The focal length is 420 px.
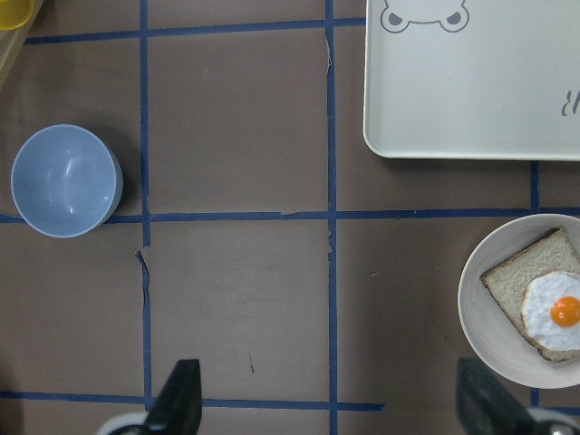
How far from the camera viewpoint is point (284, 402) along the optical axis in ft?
1.740

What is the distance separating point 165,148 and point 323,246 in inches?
9.37

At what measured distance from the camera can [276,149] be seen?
20.78 inches

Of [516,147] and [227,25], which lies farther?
[227,25]

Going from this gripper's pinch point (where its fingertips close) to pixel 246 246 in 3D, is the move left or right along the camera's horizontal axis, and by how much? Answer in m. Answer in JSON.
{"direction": "left", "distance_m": 0.071}

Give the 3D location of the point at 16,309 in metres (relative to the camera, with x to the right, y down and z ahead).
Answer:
(-0.370, 0.121, 0.562)

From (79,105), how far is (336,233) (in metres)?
0.375

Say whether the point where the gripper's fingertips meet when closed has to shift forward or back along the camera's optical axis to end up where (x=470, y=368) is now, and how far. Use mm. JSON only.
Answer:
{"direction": "back", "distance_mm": 26}

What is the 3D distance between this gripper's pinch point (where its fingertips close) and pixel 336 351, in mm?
381

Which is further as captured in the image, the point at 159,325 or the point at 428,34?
the point at 159,325

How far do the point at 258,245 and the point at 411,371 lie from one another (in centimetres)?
24.4

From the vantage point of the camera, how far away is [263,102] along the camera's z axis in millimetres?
529

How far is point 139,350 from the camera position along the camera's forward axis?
1.794 feet

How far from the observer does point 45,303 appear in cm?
55.8

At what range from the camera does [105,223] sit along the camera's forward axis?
550 millimetres

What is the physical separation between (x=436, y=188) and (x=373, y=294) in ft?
0.496

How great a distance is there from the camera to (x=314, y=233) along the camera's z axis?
525mm

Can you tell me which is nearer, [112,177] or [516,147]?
[516,147]

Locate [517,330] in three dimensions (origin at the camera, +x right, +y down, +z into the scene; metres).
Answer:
(0.269, 0.133, 0.503)

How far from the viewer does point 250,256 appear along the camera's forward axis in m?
0.532

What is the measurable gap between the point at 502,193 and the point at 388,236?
0.144 m

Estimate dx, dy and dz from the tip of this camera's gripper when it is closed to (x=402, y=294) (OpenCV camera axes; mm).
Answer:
(123, 35, 355)

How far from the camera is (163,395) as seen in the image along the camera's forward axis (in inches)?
4.77

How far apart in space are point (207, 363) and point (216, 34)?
1.377 feet

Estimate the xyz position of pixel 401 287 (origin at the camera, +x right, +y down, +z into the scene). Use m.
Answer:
(0.133, 0.084, 0.516)
